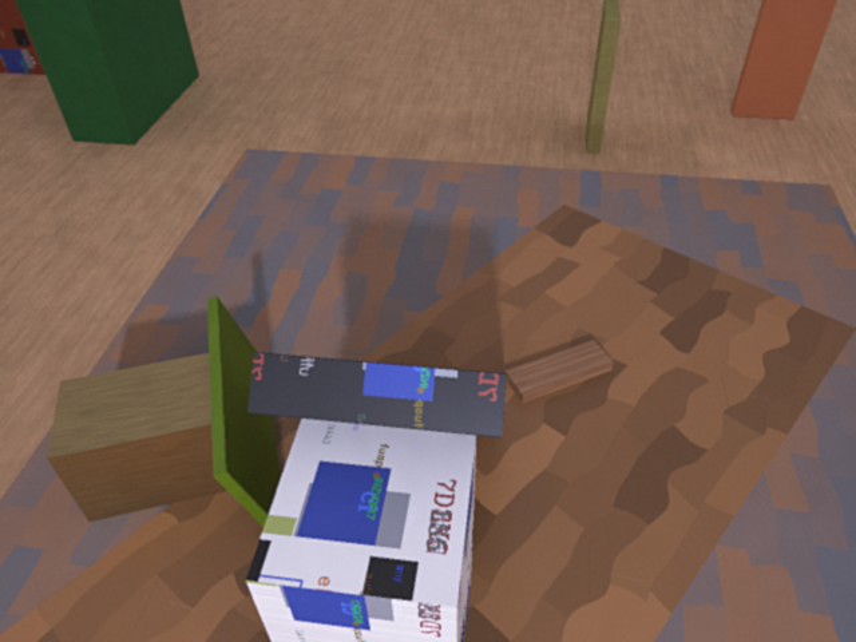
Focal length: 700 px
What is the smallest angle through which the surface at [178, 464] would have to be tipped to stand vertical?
0 deg.
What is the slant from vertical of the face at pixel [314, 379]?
49 deg.
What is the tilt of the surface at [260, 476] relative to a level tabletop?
75 deg.
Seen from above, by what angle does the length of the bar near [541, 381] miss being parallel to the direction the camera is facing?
68 deg.
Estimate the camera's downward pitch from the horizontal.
43 deg.
